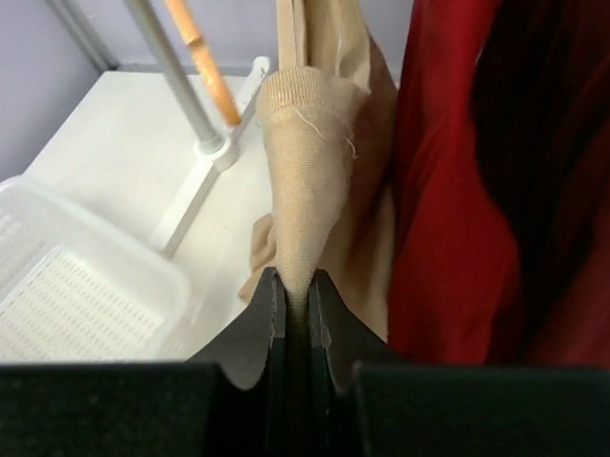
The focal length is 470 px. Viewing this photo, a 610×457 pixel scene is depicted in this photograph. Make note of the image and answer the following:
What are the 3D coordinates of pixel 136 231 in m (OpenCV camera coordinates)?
(-0.221, 0.004, 0.615)

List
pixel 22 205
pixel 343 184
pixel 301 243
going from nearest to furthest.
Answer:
pixel 301 243 → pixel 343 184 → pixel 22 205

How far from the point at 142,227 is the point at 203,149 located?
0.429ft

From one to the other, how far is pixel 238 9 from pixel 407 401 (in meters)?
0.734

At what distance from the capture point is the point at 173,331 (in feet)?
1.336

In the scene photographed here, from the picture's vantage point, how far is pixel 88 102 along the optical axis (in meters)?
0.819

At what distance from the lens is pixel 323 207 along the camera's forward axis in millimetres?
142

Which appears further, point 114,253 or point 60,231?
point 60,231

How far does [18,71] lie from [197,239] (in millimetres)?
456

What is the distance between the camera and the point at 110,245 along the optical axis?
0.494m

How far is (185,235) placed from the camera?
59.5cm

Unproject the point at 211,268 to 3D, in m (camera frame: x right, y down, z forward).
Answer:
(-0.111, 0.047, 0.557)

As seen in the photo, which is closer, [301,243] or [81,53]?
[301,243]

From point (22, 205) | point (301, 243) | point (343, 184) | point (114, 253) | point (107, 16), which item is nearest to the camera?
point (301, 243)

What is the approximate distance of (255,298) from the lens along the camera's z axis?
0.386 ft

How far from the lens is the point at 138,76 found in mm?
825

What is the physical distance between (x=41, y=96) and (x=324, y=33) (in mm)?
780

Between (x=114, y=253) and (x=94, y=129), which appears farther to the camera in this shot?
(x=94, y=129)

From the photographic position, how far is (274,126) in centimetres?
15.2

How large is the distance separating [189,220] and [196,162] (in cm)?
8.5

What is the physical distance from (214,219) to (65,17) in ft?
1.635

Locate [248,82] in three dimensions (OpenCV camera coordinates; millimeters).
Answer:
(-86, -221, 707)

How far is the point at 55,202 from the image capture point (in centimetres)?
53.3
